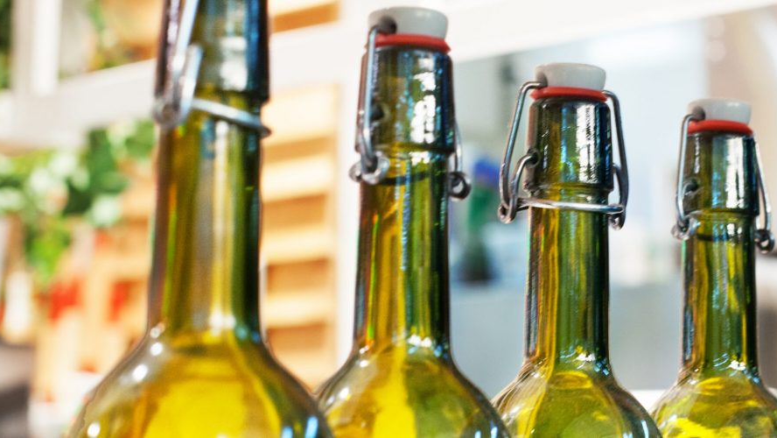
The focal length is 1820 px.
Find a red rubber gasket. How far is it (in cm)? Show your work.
Position in the image: (569, 94)
Opposite edges: (532, 91), (607, 97)
Apparent size = sqrt((607 - 532)^2 + (97 - 91)^2) = 75 px
Actual size ≈ 2.8 cm
Depth = focal length * actual size / apparent size = 1820 * 2.8 / 75 = 67.9 cm
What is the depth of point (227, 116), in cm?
58.0
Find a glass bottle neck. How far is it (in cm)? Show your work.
Position in the image: (409, 208)
Opposite edges: (399, 348), (416, 48)
Apparent size = sqrt((416 - 399)^2 + (348 - 48)^2) = 300 px
Actual size ≈ 10.7 cm
Depth = focal length * actual size / apparent size = 1820 * 10.7 / 300 = 64.9 cm
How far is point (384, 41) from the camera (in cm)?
63.0
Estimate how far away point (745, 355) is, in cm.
74.7
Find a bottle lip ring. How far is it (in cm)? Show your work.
Position in the image: (411, 40)
Opposite edges: (374, 38), (451, 46)
Apparent size = sqrt((451 - 374)^2 + (46 - 38)^2) = 77 px
Actual size ≈ 2.7 cm
Depth = focal length * actual size / apparent size = 1820 * 2.7 / 77 = 63.8 cm
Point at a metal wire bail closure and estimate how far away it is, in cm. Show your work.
Position in the image: (366, 123)
Opposite edges: (367, 31), (454, 198)
Apparent size = sqrt((454 - 367)^2 + (198 - 31)^2) = 188 px
Actual size ≈ 6.5 cm
Depth = focal length * actual size / apparent size = 1820 * 6.5 / 188 = 62.9 cm
